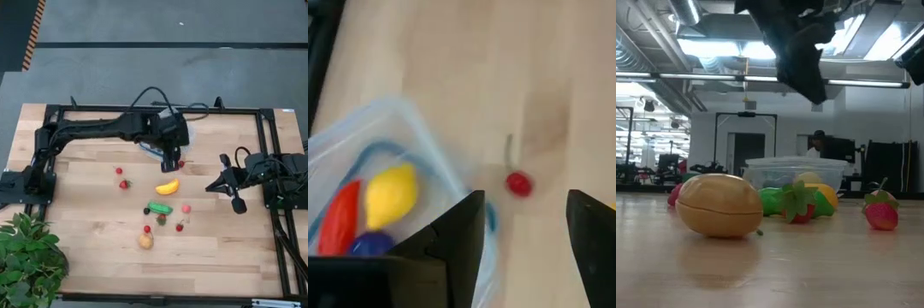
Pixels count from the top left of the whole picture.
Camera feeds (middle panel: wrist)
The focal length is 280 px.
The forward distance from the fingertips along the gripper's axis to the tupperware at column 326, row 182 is 16 centimetres.
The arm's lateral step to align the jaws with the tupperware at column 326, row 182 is 19 centimetres left.
